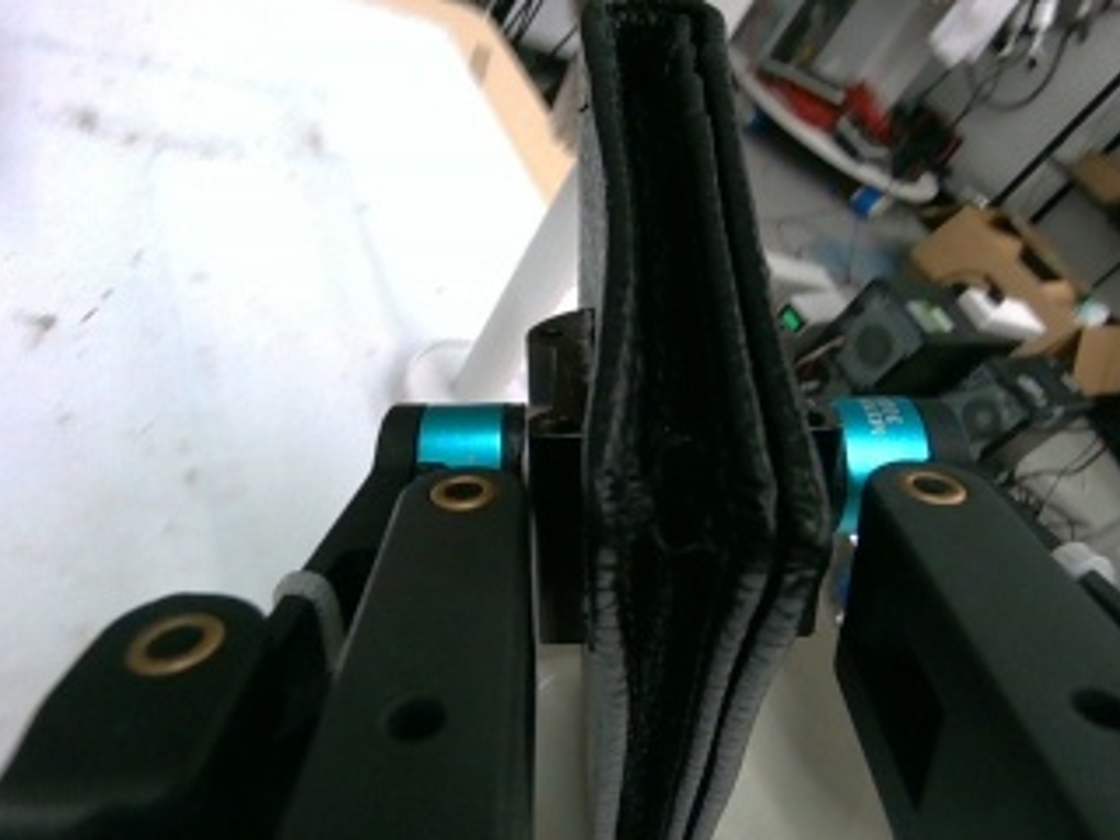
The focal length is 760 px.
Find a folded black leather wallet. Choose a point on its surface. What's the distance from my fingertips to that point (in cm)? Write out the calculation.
Where the fingertips would meet: at (654, 463), depth ~ 11.2 cm
Folded black leather wallet: at (691, 439), depth ~ 7.3 cm
Ahead = object depth - fingertip depth = 7.3 - 11.2 = -3.9 cm
Right of the fingertips ~ 0.0 cm
Down from the fingertips ~ -0.5 cm
Distance = sqrt(ahead**2 + right**2 + down**2) = sqrt((-3.9)**2 + 0.0**2 + (-0.5)**2) = 3.9 cm
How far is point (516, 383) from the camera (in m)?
0.303
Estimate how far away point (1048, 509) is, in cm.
180.4
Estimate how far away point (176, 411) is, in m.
0.256
